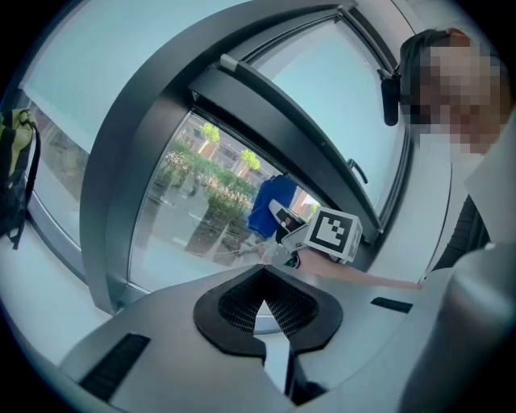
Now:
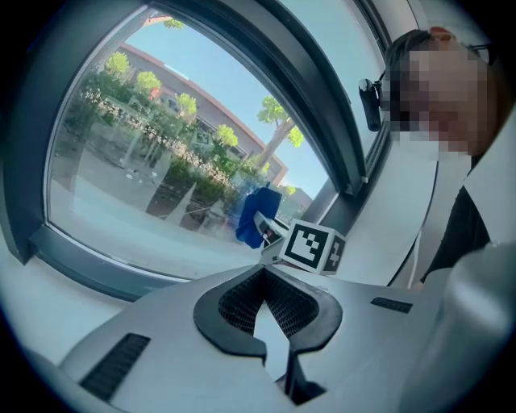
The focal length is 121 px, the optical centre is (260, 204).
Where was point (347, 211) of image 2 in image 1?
[366, 256]
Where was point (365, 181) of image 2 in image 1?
[381, 232]
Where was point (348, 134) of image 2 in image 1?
[364, 210]
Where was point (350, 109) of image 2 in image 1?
[365, 197]
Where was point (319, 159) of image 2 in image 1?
hidden
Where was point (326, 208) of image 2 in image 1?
hidden
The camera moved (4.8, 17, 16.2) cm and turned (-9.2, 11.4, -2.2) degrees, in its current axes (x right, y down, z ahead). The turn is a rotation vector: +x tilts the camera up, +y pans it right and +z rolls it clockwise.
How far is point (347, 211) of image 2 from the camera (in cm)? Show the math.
In image 1: (366, 256)
Lens distortion: too large to triangulate
Estimated depth: about 44.8 cm
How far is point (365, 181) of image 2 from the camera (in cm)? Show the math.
In image 1: (381, 232)
Lens distortion: too large to triangulate
Estimated depth: about 41.6 cm
